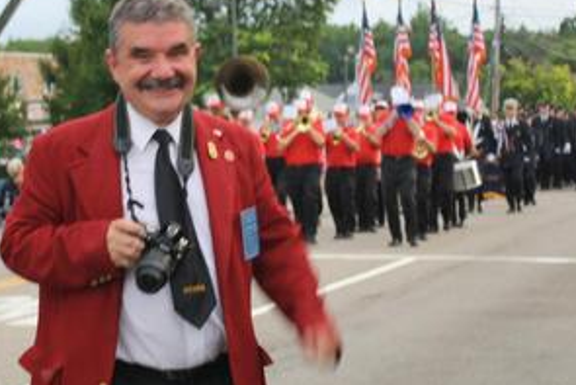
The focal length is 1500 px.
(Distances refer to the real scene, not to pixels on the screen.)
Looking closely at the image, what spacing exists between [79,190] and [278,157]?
20.5 metres

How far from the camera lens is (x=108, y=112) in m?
3.85

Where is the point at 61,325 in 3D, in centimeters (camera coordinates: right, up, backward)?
(-55, -32, -364)

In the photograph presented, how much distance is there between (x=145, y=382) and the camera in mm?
3643

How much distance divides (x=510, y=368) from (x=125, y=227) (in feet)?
22.9

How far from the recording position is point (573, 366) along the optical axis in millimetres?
10255

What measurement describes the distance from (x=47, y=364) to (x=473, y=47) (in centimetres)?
3782

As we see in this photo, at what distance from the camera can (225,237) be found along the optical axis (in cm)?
374

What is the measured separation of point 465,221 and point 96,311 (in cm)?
2273

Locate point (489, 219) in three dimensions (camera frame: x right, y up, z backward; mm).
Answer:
(3550, -487, -26836)

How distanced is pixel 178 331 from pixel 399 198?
18.5 meters

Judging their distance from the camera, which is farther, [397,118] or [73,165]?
[397,118]

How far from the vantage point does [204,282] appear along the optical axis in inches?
143

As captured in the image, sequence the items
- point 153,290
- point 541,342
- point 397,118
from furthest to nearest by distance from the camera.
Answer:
point 397,118, point 541,342, point 153,290

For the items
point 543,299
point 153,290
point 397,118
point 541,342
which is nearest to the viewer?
point 153,290

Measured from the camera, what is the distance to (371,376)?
981cm

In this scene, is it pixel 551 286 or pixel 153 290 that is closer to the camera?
pixel 153 290

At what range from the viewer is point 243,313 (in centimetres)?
375

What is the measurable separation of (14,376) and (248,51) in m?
69.6

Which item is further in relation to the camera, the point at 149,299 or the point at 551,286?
the point at 551,286

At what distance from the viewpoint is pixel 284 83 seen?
79948 millimetres

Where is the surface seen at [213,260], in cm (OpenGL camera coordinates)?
(-18, -17, -373)

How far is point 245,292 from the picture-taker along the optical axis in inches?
149
